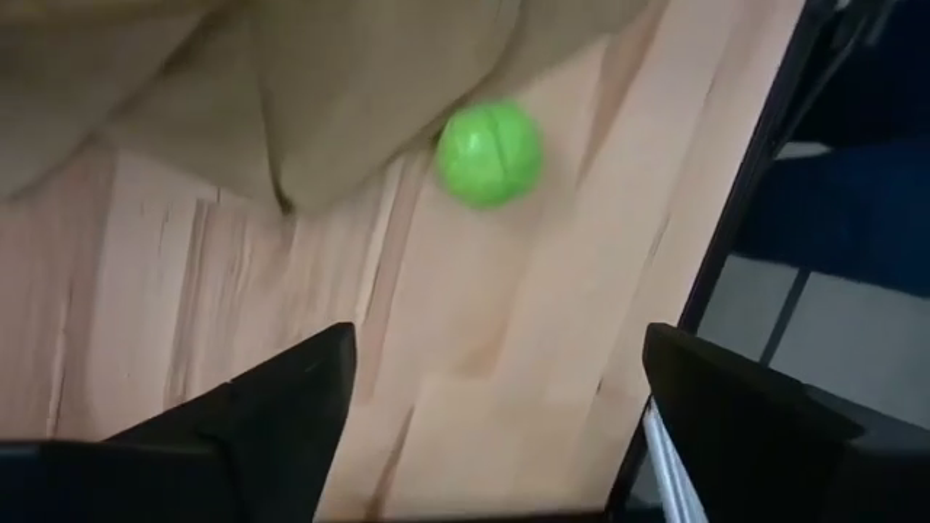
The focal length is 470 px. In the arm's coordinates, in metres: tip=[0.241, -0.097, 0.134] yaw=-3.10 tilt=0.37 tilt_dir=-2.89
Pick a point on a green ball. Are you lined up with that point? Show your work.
Green ball: pixel (488, 151)
Where the gripper would land: (384, 229)
Error right in the picture ≈ 0.044 m
Error up in the picture ≈ 0.039 m
Picture right, in the arm's axes = (cos(yaw), sin(yaw)) = (cos(-3.10), sin(-3.10)) = (-0.999, -0.042)
Picture up, in the arm's axes = (-sin(yaw), cos(yaw)) = (0.042, -0.999)
Move = error right × picture right + error up × picture up = 0.044 × (-0.999, -0.042) + 0.039 × (0.042, -0.999) = (-0.042, -0.041) m
New position = tip + move = (0.241, -0.097) + (-0.042, -0.041) = (0.199, -0.138) m
Distance to move = √((-0.042)² + (-0.041)²) = 0.059 m
Lined up (within 0.02 m)? 0.059 ≥ 0.02, so no
